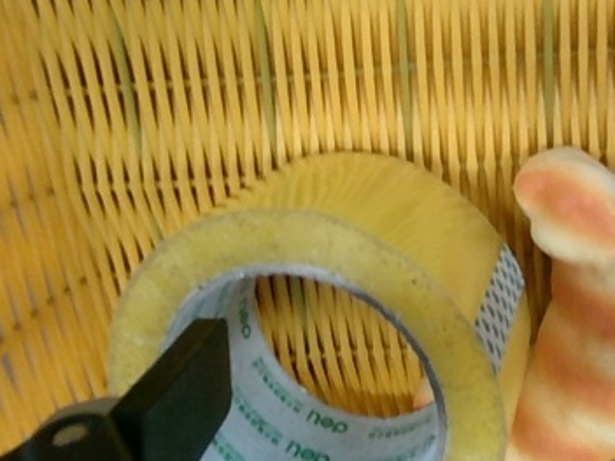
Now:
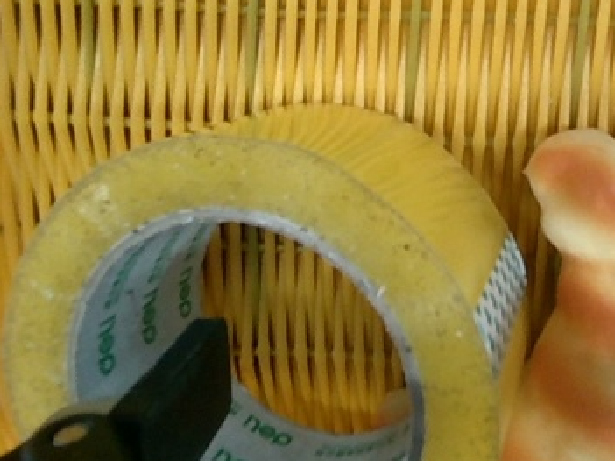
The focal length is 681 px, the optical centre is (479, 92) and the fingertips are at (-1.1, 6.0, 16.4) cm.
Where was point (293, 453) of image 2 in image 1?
[350, 437]
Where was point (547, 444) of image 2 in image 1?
[555, 411]
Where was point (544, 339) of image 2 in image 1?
[544, 325]
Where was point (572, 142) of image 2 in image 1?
[546, 164]
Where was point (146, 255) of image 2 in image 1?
[210, 301]
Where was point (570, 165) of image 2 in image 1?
[546, 184]
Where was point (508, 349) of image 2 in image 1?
[508, 346]
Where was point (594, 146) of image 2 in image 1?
[566, 166]
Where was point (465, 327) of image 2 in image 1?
[467, 338]
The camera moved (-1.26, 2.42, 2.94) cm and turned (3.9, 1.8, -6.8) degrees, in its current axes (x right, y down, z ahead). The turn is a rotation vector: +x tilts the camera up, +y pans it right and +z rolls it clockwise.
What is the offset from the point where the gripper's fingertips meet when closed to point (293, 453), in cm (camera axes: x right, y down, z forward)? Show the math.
Same point in image 1: (350, 437)
Lens distortion: small
With the camera's turn undone = (350, 437) rotated by (-3.9, -1.8, 6.8) degrees = (278, 480)
Parallax in y = 480 − 453 = 27 px
Pixels from centre = 480 − 92 = 388 px
Depth = (focal length × move down − pixels from centre × move ahead) ÷ parallax = (681 × 2.42 − 388 × 2.94) ÷ 27 = (1648.02 − 1140.72) ÷ 27 = 507.3 ÷ 27 = 18.8 cm
Right of the camera = (x − centre x) × depth ÷ focal length = (293 − 479) × 18.8 ÷ 681 = -5.1 cm
Down from the camera = (y − centre y) × depth ÷ focal length = (453 − 92) × 18.8 ÷ 681 = 10.0 cm
Offset = (right, down, depth) − fingertips = (-5.1, 10.0, 18.8) − (-1.1, 6.0, 16.4) = (-4.0, 4.0, 2.4) cm
Between the fingers? no
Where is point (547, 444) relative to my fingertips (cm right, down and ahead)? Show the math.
Same point in image 1: (555, 411)
Lens distortion: small
With the camera's turn undone = (555, 411) rotated by (-3.9, -1.8, 6.8) degrees = (493, 474)
Parallax in x = 493 − 547 = -54 px
Pixels from centre = 493 − 479 = 14 px
Depth = (focal length × move right − pixels from centre × move ahead) ÷ parallax = (681 × (-1.26) − 14 × 2.94) ÷ (-54) = (-858.06 − 41.16) ÷ (-54) = -899.22 ÷ (-54) = 16.7 cm
Right of the camera = (x − centre x) × depth ÷ focal length = (547 − 479) × 16.7 ÷ 681 = 1.7 cm
Down from the camera = (y − centre y) × depth ÷ focal length = (444 − 92) × 16.7 ÷ 681 = 8.6 cm
Offset = (right, down, depth) − fingertips = (1.7, 8.6, 16.7) − (-1.1, 6.0, 16.4) = (2.8, 2.6, 0.3) cm
Between the fingers? no
